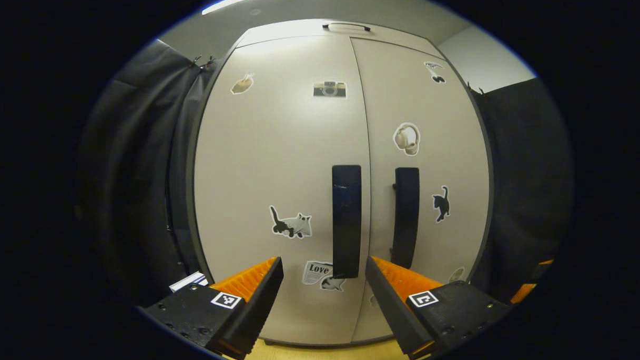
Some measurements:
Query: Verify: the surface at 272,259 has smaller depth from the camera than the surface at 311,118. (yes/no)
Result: yes
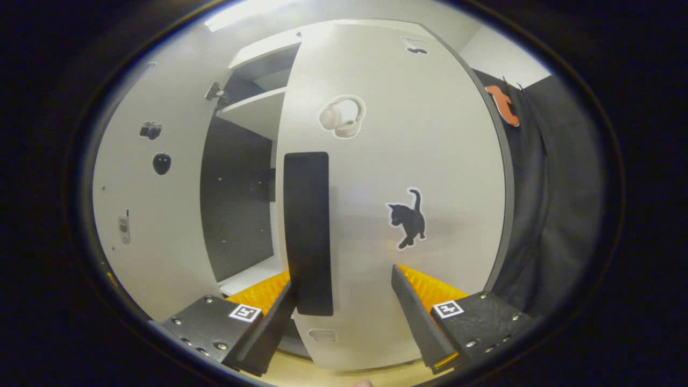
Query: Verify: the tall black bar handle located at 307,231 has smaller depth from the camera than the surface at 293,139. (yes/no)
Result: yes
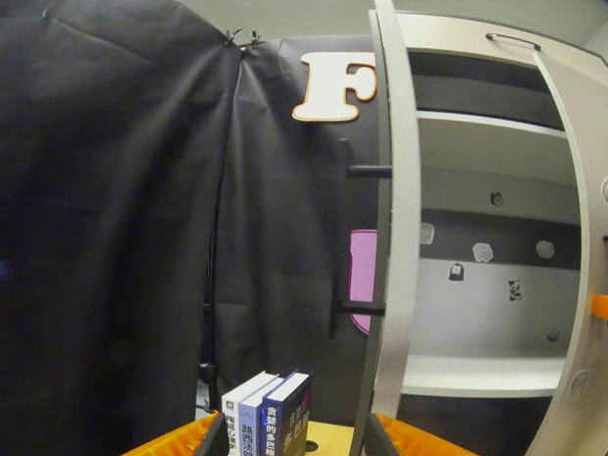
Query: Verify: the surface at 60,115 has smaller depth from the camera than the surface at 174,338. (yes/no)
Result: yes
